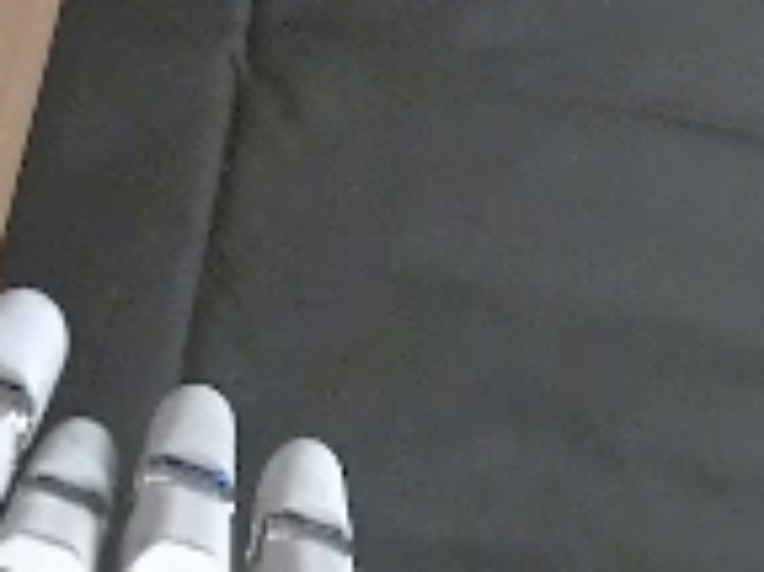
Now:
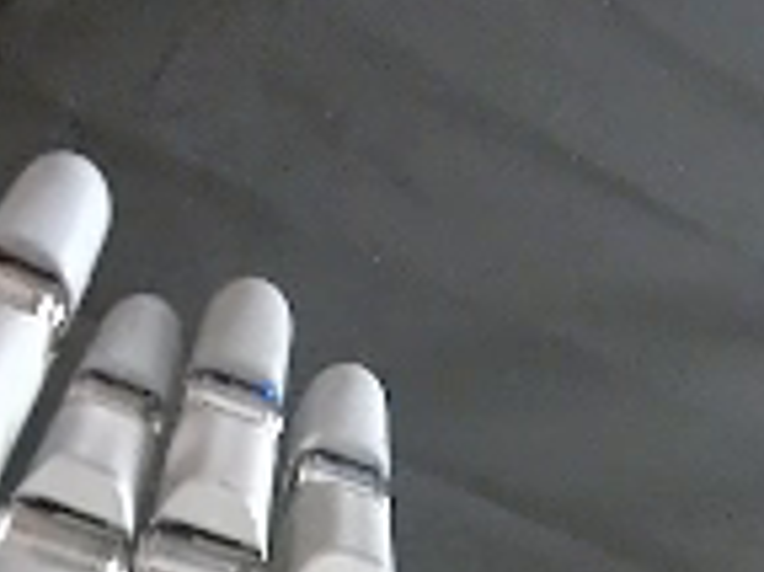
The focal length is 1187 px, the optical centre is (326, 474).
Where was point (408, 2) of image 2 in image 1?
[657, 263]
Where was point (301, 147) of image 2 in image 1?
[570, 476]
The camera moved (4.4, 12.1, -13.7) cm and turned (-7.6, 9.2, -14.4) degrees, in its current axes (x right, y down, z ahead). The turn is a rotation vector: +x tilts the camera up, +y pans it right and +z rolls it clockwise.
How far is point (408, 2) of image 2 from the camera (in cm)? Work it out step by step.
Match in image 1: (657, 263)
Lens distortion: small, but non-square pixels can throw off triangulation
Estimated depth ≈ 68.7 cm
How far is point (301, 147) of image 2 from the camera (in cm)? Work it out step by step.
Match in image 1: (570, 476)
Lens distortion: small, but non-square pixels can throw off triangulation
Estimated depth ≈ 68.4 cm
